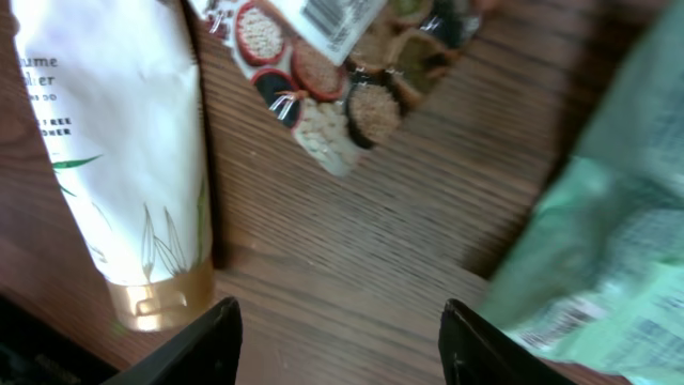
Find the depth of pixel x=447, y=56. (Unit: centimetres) 9.1 cm
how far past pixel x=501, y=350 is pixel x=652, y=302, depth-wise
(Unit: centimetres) 3.4 cm
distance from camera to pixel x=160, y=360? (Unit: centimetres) 6.1 cm
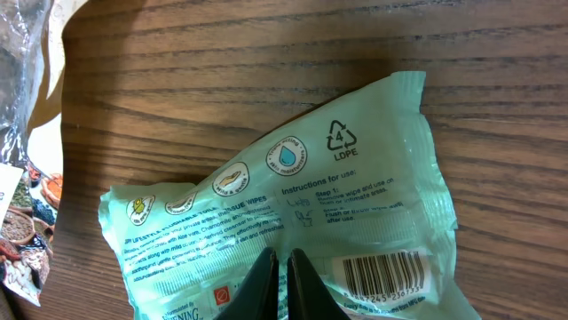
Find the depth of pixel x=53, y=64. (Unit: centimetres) 9.2 cm
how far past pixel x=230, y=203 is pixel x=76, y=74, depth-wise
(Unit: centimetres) 3.0 cm
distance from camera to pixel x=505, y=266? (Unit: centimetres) 10.5 cm
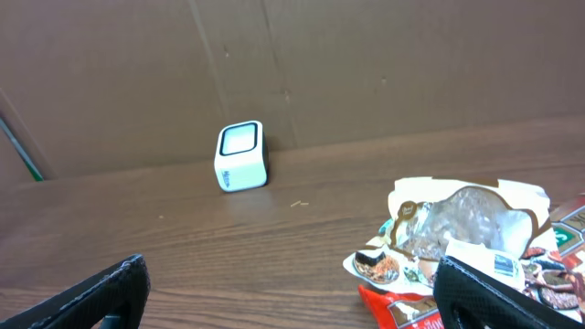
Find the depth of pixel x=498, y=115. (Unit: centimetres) 53.2 cm
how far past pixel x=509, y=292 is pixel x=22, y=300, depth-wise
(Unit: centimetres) 33.6 cm
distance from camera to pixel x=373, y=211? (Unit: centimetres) 40.0 cm
